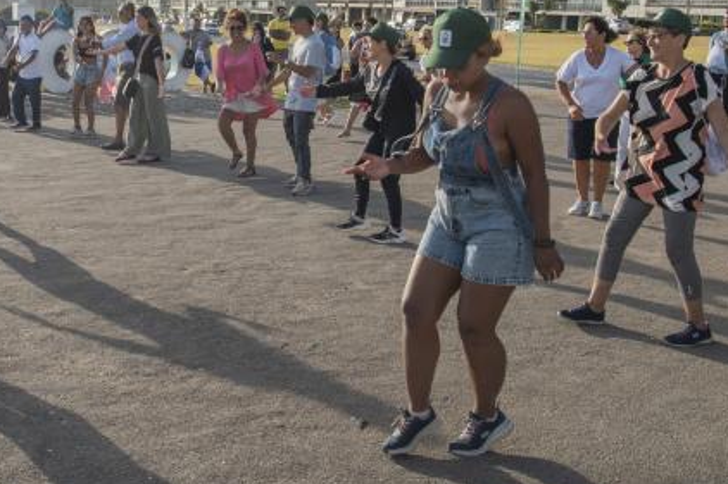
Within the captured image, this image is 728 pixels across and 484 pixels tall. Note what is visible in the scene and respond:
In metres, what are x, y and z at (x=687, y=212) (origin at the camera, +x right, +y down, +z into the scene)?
(1.88, -0.18, 5.49)

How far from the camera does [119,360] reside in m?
4.93

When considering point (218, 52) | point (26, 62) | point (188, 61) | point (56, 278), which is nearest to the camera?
point (56, 278)

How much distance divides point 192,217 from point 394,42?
2645 mm

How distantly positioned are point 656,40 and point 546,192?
7.33ft

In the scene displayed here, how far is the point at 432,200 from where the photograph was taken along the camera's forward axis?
9.98m

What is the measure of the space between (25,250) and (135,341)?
2462 millimetres

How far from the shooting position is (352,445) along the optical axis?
4.07m

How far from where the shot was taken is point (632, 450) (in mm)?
4175

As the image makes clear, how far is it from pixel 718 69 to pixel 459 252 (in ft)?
46.6

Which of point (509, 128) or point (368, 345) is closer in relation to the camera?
point (509, 128)

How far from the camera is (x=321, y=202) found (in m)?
9.74

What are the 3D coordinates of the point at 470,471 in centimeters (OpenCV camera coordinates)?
(43, 95, 391)

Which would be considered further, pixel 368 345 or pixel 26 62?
pixel 26 62

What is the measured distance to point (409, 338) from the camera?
3900 mm

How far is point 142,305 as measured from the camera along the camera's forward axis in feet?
19.4

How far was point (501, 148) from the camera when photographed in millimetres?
3658

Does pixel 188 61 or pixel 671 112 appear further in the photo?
pixel 188 61

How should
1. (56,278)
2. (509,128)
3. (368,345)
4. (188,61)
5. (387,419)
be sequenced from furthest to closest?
(188,61) → (56,278) → (368,345) → (387,419) → (509,128)

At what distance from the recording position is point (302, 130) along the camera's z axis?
9.84 metres

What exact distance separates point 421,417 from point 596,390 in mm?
1298

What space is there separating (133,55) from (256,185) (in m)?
2.75

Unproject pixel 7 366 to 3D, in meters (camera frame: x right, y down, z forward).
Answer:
(-1.91, 0.67, 4.76)
